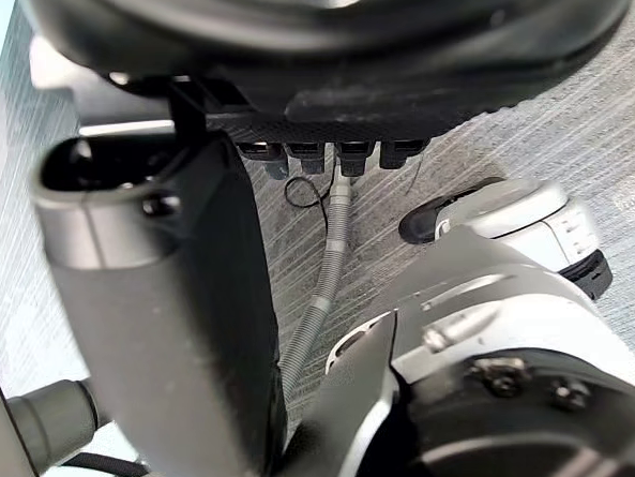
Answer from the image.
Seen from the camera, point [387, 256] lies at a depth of 0.704 m.
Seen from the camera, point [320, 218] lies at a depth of 0.714 m.
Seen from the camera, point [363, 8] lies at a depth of 0.041 m.
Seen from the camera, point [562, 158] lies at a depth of 0.526 m.
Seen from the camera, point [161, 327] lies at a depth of 0.052 m.
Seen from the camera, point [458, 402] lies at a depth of 0.079 m.
